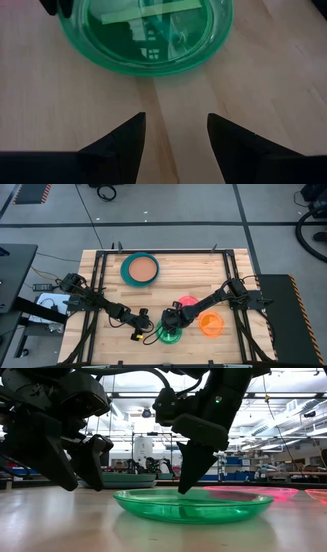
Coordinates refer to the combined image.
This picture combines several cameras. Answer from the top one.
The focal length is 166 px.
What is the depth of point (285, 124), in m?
0.130
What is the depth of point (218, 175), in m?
0.115
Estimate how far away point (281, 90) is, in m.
0.141
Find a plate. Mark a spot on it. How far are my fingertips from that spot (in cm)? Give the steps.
Where the fingertips would meet: at (180, 122), depth ≈ 11.0 cm
Plate: at (148, 35), depth ≈ 13.9 cm
Forward = object depth - fingertip depth = 13.9 - 11.0 = 2.9 cm
Right of the fingertips ≈ -2.4 cm
Down from the fingertips ≈ -6.8 cm
Distance = √(forward² + right² + down²) = √(2.9² + (-2.4)² + (-6.8)²) = 7.8 cm
